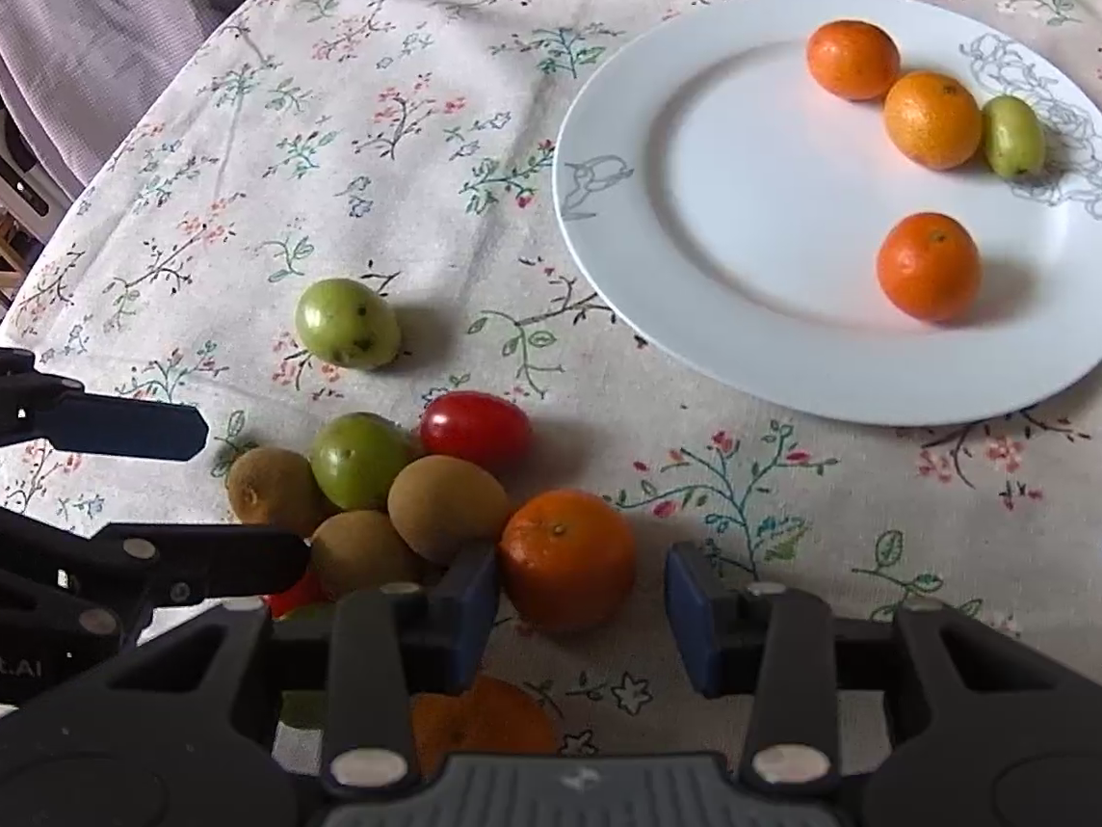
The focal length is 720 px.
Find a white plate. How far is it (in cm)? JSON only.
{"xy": [730, 202], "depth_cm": 22.1}
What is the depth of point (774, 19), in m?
0.259
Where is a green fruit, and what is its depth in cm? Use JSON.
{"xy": [345, 320], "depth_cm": 20.8}
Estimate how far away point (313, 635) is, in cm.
8.7
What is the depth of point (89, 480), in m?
0.226
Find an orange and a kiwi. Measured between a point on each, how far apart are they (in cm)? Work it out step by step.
Orange: at (569, 550), depth ≈ 15.2 cm
Kiwi: at (446, 503), depth ≈ 16.5 cm
Gap across the image ≈ 3.0 cm
Depth gap = 16.5 - 15.2 = 1.3 cm
Straight-line distance = √(gap across the image² + depth gap²) = √(3.0² + 1.3²) = 3.3 cm
